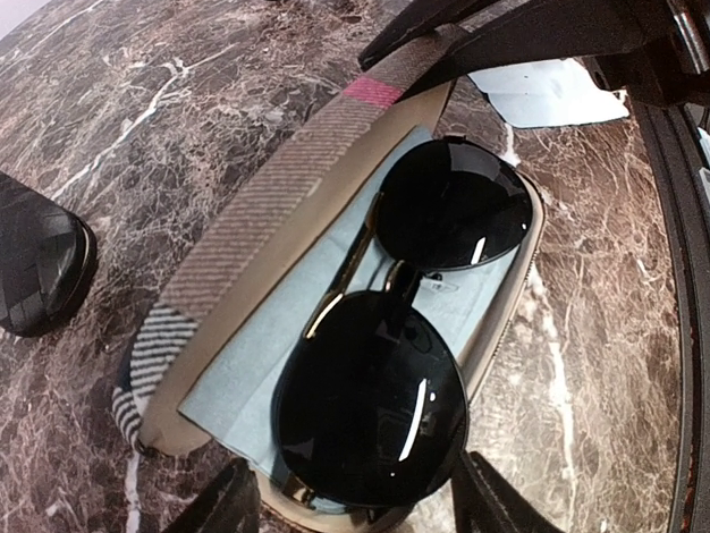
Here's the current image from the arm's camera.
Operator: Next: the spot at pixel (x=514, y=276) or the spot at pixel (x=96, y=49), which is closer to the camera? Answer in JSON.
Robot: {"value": "spot at pixel (x=514, y=276)"}
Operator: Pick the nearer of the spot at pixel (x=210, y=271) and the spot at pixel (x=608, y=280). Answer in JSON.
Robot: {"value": "spot at pixel (x=210, y=271)"}
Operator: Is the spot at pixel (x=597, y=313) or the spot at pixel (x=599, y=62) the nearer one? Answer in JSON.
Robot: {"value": "spot at pixel (x=599, y=62)"}
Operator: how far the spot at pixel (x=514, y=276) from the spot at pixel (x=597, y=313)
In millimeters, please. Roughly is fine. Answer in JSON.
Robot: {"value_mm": 55}
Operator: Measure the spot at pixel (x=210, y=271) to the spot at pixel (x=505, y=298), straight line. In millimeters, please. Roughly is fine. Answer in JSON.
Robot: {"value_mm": 113}
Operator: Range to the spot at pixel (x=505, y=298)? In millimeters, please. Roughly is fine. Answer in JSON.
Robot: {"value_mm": 139}
